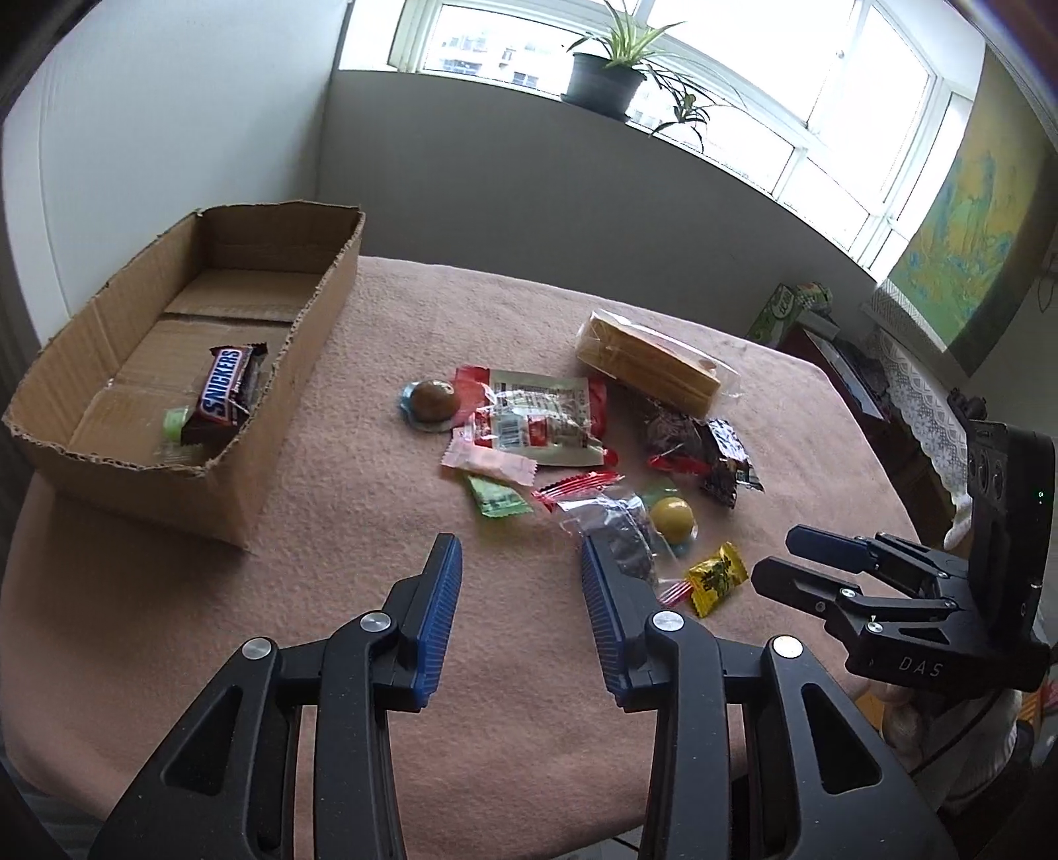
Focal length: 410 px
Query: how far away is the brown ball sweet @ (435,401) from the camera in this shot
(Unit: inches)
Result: 9 inches
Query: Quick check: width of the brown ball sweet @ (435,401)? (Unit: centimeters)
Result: 3 centimeters
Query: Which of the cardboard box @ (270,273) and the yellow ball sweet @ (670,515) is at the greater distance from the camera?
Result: the cardboard box
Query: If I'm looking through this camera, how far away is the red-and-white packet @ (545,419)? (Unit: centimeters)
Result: 24 centimeters
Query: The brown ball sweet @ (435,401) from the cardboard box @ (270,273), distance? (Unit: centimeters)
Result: 21 centimeters
